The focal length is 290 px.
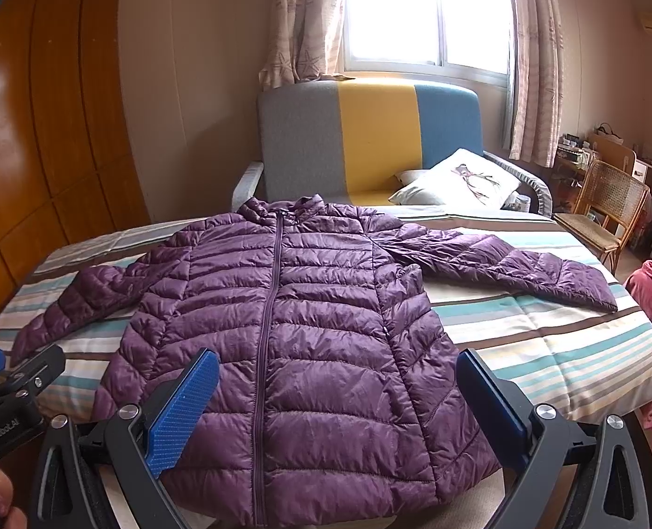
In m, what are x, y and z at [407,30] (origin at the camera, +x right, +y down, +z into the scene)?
(0.453, -1.368, 1.204)

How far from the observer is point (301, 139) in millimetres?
1205

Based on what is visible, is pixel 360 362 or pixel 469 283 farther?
pixel 469 283

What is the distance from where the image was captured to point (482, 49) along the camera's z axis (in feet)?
3.983

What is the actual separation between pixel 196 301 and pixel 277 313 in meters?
0.123

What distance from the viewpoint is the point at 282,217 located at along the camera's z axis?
57.9 centimetres

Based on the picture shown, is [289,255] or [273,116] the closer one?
[289,255]

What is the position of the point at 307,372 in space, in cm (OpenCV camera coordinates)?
(-1.9, 10.4, 26.3)

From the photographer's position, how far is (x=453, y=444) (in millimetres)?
201

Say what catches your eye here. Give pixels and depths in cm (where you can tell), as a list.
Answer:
- rattan chair [609, 207]
- white pillow [460, 183]: 91.2 cm
- purple quilted puffer jacket [287, 333]: 30.6 cm
- striped bed [553, 337]: 29.7 cm

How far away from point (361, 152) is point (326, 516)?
1298 mm

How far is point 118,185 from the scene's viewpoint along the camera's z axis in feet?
4.383

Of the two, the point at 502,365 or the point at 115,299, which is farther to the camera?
the point at 115,299

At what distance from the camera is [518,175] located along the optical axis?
40.43 inches

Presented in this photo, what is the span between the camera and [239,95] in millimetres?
1334

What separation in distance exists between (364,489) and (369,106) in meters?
1.346

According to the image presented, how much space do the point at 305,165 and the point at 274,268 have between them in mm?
922

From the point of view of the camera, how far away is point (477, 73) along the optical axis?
129.5 centimetres
